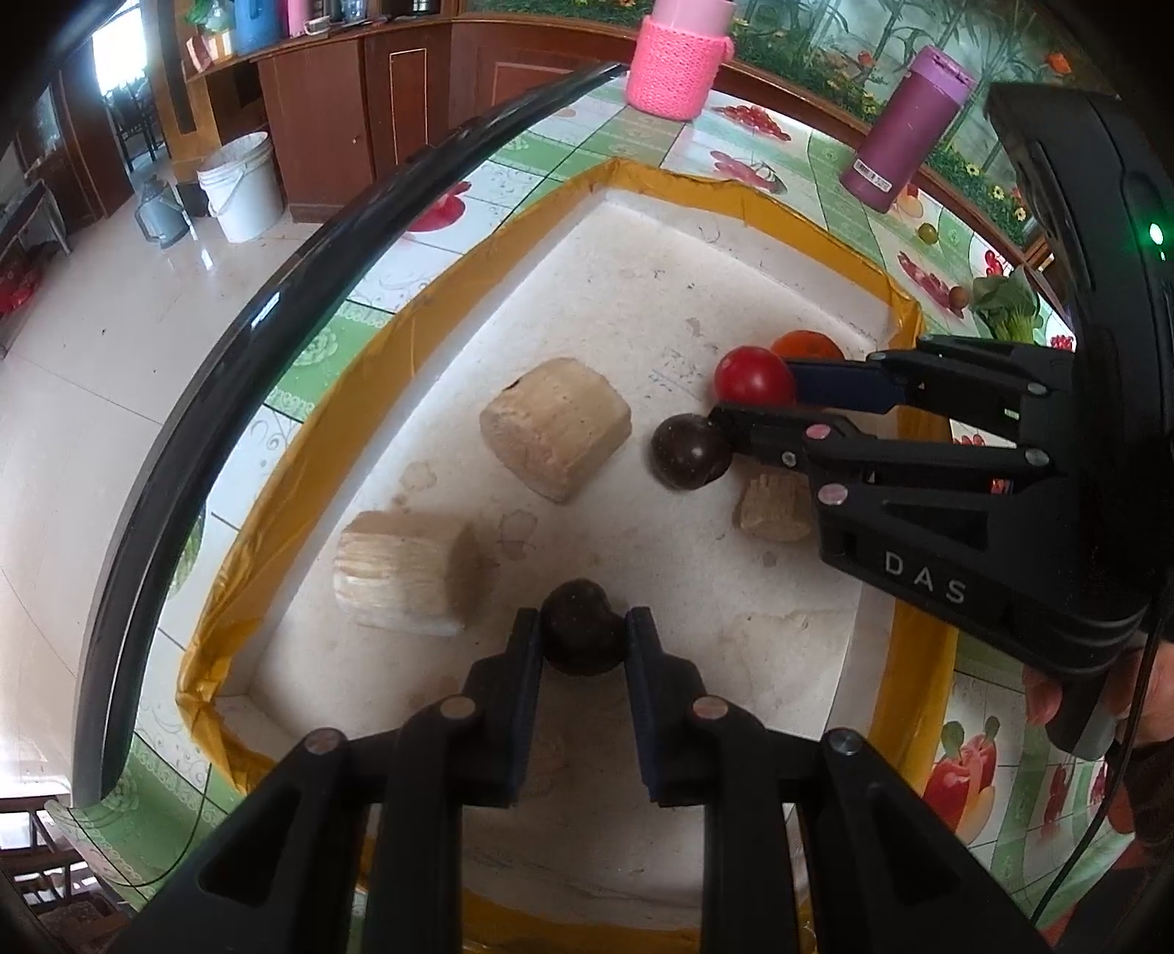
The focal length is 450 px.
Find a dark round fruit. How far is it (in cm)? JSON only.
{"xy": [585, 637], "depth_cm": 11.2}
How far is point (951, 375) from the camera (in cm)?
10.5
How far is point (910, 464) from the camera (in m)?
0.082
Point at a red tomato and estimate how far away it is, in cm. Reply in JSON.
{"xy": [752, 376], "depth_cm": 14.1}
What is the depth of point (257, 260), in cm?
108.6
